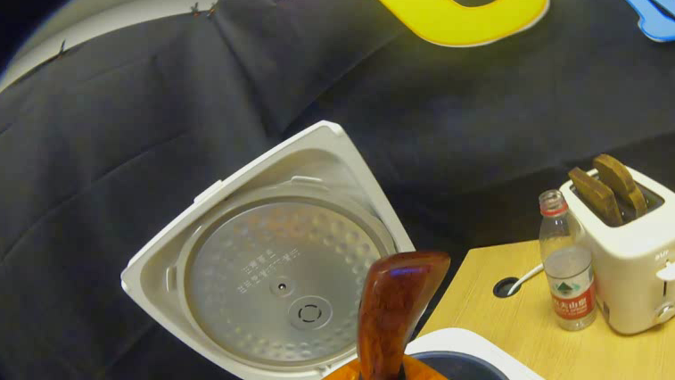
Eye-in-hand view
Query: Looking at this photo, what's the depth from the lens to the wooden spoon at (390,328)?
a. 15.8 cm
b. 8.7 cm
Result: b
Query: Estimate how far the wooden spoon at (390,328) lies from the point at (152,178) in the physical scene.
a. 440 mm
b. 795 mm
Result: b
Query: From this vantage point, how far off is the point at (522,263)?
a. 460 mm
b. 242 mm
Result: a
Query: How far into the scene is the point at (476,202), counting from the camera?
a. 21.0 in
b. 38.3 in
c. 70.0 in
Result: a
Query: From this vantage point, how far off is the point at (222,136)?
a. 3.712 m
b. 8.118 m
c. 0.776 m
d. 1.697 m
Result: c
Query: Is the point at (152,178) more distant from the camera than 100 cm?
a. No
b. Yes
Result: a
